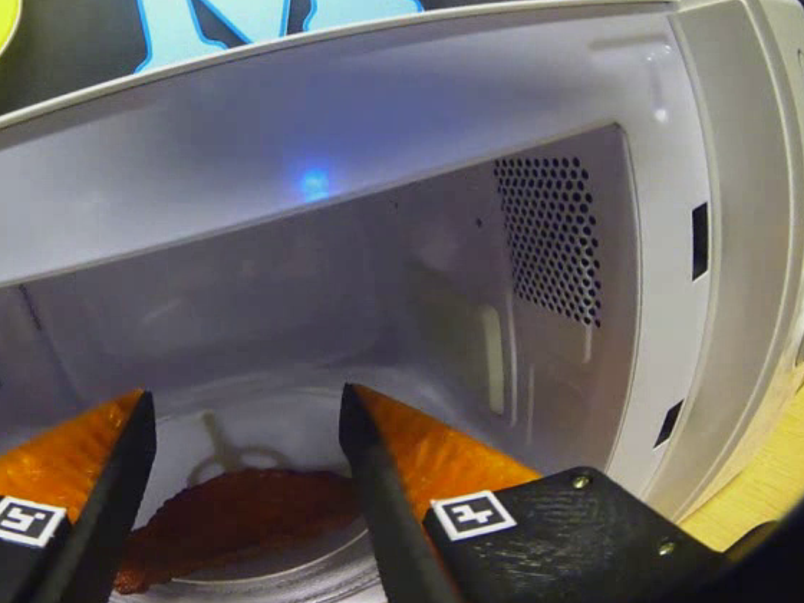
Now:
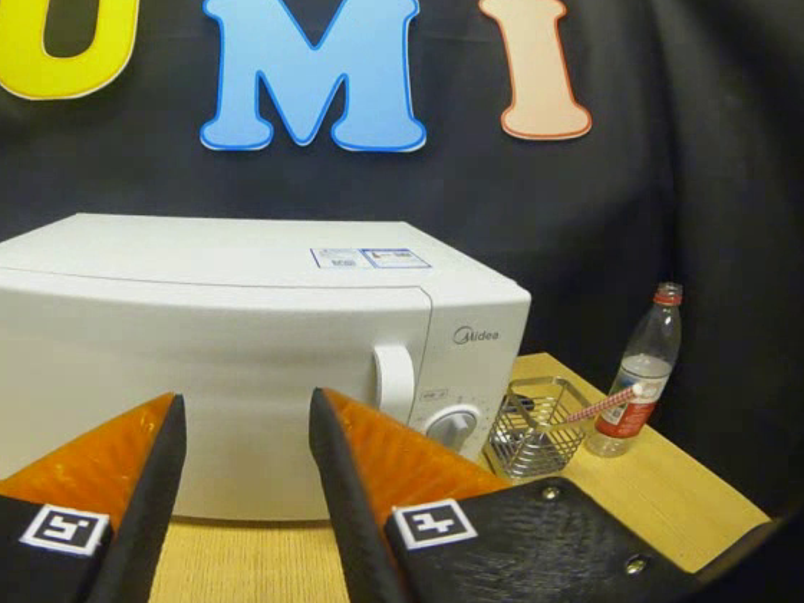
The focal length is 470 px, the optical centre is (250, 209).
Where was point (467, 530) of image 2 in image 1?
on the gripper
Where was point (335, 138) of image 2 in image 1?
[311, 33]
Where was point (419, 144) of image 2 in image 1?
[425, 23]
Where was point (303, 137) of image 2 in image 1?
[270, 43]
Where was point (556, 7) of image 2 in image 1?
out of view
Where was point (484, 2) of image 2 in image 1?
out of view
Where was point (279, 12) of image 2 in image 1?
out of view
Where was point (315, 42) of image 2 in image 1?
out of view
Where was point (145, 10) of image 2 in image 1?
out of view
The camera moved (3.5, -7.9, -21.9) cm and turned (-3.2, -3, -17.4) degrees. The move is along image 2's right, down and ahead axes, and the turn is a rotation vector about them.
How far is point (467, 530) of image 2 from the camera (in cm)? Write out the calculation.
Same point in image 1: it moves with the camera, so can't triangulate
Depth: about 5.6 cm
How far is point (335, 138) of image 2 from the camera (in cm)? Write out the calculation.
Same point in image 1: (311, 33)
Lens distortion: too large to triangulate
Depth: about 67.2 cm
